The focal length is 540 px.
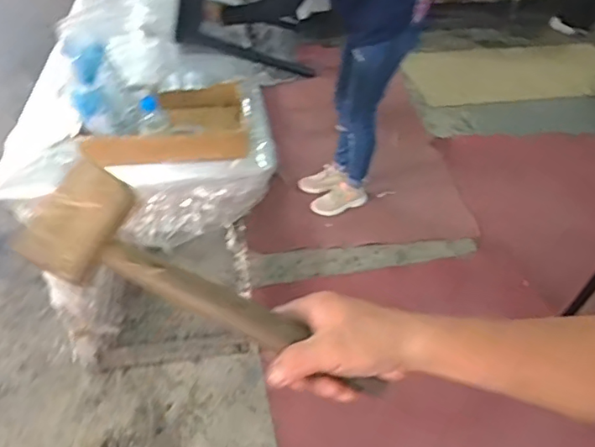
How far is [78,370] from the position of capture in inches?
66.11

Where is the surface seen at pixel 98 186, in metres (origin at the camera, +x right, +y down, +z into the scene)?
(-0.154, -0.028, 0.426)

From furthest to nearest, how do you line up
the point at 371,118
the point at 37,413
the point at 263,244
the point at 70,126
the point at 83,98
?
the point at 263,244, the point at 371,118, the point at 37,413, the point at 70,126, the point at 83,98

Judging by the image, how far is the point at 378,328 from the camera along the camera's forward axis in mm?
412

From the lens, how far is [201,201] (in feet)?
4.18

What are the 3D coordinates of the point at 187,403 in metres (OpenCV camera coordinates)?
(-0.314, 0.517, 1.566)

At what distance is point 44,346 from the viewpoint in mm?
1783

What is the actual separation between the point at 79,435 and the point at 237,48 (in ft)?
4.04

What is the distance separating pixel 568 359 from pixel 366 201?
5.958ft

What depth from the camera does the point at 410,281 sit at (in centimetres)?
199.2

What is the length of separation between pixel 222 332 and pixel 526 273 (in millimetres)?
1171

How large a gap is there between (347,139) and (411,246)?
19.68 inches

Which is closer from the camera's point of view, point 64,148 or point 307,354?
point 307,354

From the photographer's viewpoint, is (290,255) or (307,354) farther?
(290,255)

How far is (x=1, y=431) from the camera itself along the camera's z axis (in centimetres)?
154.6

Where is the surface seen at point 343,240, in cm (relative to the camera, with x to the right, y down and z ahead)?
(18.7, 6.9, 215.9)

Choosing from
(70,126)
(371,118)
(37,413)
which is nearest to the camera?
(70,126)

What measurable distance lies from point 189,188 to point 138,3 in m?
1.42

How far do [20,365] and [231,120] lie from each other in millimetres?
1023

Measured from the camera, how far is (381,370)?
42.0cm

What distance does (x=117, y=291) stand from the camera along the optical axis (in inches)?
74.87

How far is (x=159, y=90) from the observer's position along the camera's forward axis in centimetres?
135.7

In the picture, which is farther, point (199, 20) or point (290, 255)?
point (290, 255)
